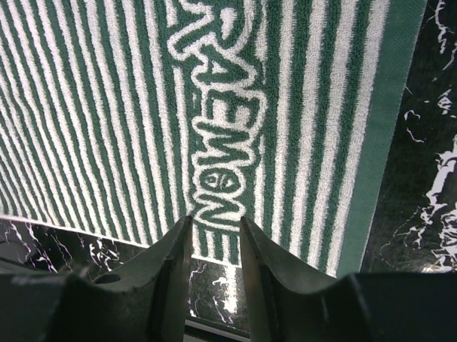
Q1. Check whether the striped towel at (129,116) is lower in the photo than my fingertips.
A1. Nope.

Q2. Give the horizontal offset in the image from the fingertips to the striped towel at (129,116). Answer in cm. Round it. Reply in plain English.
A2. Roughly 7 centimetres left.

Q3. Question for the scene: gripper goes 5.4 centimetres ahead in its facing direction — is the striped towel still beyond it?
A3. yep

